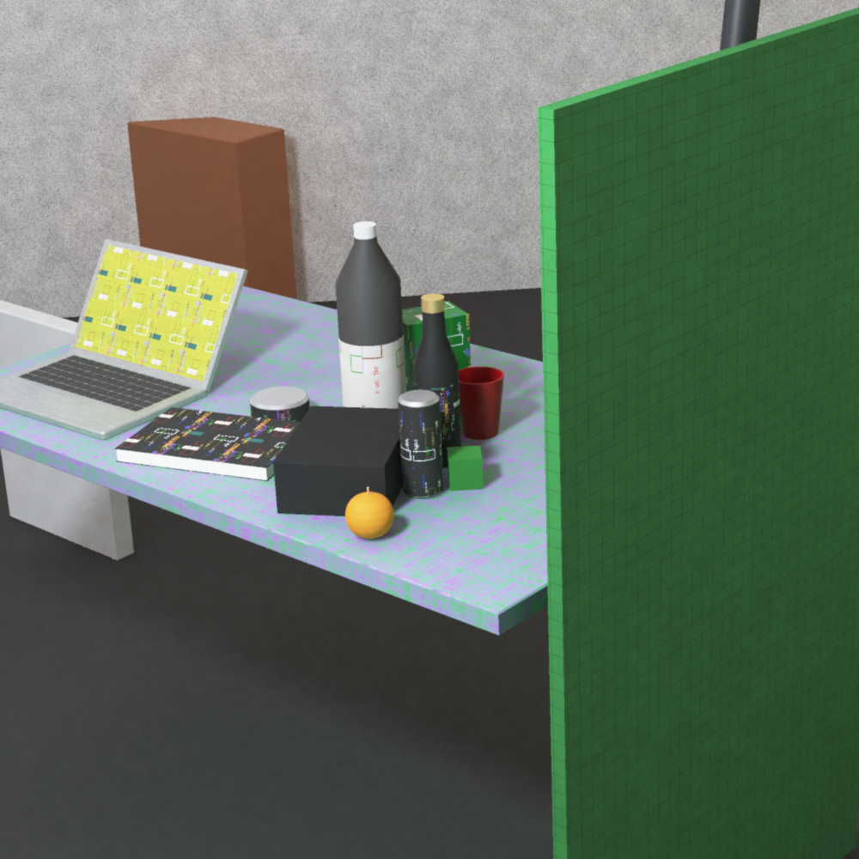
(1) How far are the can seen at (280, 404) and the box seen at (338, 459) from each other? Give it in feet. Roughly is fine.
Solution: 1
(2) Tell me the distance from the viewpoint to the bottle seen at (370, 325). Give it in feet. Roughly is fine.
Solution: 8
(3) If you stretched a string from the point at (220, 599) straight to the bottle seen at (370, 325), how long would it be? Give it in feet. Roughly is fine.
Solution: 4
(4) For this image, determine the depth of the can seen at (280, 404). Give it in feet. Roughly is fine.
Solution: 9
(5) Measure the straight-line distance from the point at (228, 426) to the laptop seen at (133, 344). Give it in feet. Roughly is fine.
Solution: 1
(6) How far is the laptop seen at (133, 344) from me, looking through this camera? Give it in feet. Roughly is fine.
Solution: 9
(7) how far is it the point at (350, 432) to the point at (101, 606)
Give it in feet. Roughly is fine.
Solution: 4
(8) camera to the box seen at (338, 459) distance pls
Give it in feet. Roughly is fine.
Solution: 8
